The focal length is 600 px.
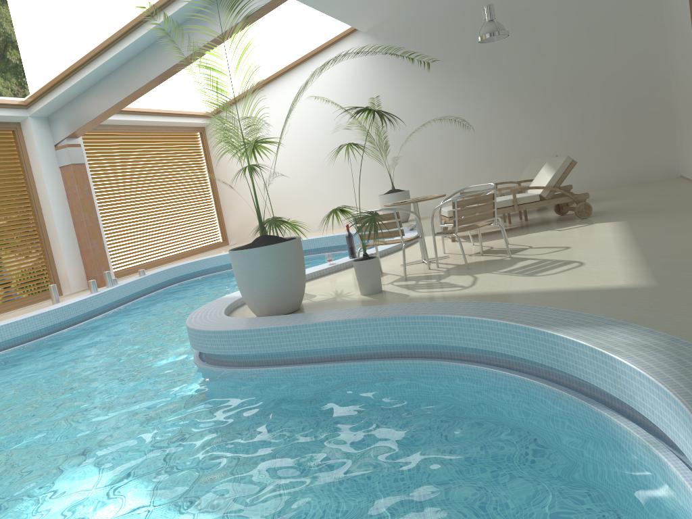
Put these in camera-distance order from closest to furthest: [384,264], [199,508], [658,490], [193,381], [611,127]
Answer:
[658,490] < [199,508] < [193,381] < [384,264] < [611,127]

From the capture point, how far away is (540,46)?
11.8 m

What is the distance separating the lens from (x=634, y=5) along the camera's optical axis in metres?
11.1

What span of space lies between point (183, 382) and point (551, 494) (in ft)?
10.4

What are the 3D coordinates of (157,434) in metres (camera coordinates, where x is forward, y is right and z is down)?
(3.71, -1.16, 1.08)

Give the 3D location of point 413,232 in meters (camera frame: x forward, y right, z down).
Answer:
(9.39, 1.05, -0.42)

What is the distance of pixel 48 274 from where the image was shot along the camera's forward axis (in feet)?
33.8

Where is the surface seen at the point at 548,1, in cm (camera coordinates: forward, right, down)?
(1163, 393, -502)

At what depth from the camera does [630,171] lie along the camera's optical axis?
11661mm

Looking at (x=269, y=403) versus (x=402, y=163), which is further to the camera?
(x=402, y=163)

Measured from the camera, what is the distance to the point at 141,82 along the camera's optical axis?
31.1ft

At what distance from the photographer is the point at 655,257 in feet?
16.0

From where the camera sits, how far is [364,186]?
45.0 ft

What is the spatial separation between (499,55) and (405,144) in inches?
103

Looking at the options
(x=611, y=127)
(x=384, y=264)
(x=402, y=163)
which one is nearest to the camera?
(x=384, y=264)

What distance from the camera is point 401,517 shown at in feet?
7.67

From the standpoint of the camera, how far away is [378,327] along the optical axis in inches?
168

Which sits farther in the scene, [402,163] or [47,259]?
[402,163]

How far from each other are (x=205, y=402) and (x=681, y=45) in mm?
9432

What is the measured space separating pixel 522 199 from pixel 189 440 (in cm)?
586

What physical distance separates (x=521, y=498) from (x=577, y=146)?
10849mm

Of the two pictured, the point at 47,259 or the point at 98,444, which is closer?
the point at 98,444

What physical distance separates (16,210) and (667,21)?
11.8m
